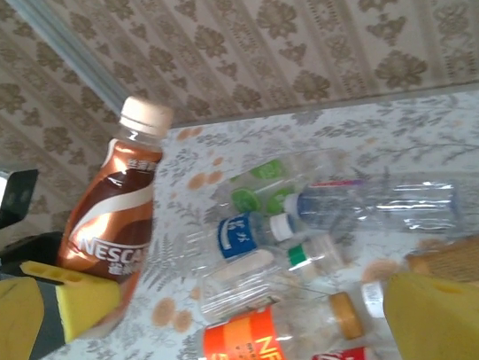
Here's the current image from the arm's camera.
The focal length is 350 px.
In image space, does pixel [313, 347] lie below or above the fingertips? below
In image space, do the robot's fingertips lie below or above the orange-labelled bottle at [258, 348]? above
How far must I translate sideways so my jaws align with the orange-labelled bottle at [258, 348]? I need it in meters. 0.046 to the right
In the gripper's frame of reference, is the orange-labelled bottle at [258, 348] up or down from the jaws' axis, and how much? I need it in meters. 0.221 down
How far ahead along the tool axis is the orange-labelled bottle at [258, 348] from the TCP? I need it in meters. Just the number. 0.144
